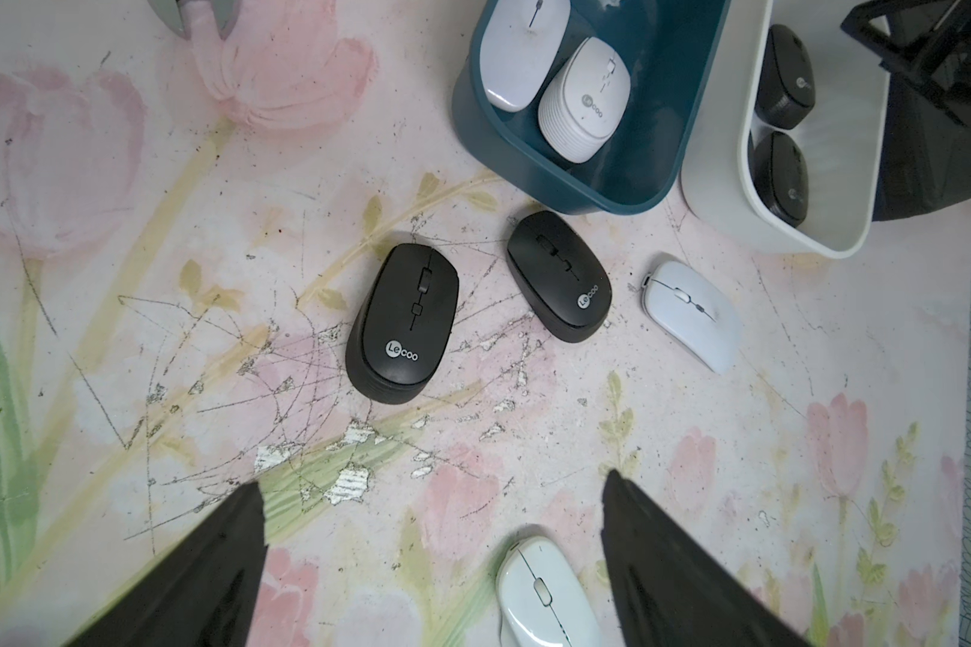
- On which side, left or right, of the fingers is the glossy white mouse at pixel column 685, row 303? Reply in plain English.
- To grasp the glossy white mouse at pixel column 685, row 303, the jaws have to slide right.
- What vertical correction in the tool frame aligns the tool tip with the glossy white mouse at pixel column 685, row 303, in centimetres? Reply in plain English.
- For the arm to point straight at the glossy white mouse at pixel column 685, row 303, its up/down shift in the gripper frame is 8 cm down.
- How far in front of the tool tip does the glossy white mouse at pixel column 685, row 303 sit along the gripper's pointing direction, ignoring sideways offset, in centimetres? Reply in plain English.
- The forward distance from the fingertips along the gripper's pointing direction to the glossy white mouse at pixel column 685, row 303 is 22 cm.
